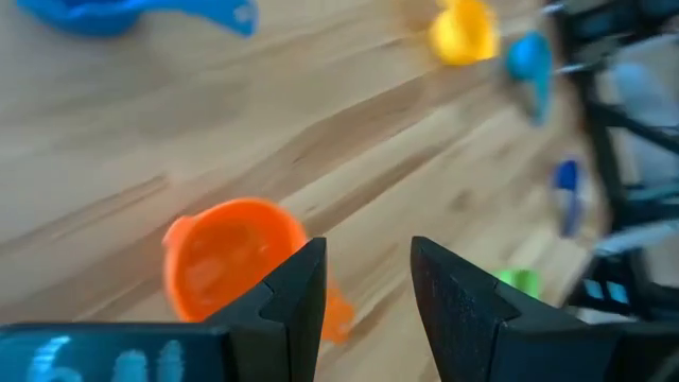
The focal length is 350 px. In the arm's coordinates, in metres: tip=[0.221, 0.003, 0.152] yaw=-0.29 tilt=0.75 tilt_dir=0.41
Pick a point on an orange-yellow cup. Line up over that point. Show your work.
Orange-yellow cup: at (227, 244)
Spot straight below the gripper: (223, 241)
Offset right in the picture ≈ 0.003 m
Offset up in the picture ≈ -0.002 m
Picture right, in the arm's axes = (cos(yaw), sin(yaw)) = (cos(-0.29), sin(-0.29)) = (0.958, -0.286)
Picture up, in the arm's axes = (-sin(yaw), cos(yaw)) = (0.286, 0.958)
Move = offset right · picture right + offset up · picture up = 0.003 · (0.958, -0.286) + (-0.002) · (0.286, 0.958) = (0.002, -0.003) m
New position = tip + move = (0.221, 0.003) + (0.002, -0.003) = (0.223, 0.000) m
Distance to move = √(0.002² + (-0.003)²) = 0.004 m
Lined up to begin with (within 0.02 m)? 0.004 < 0.02, so yes
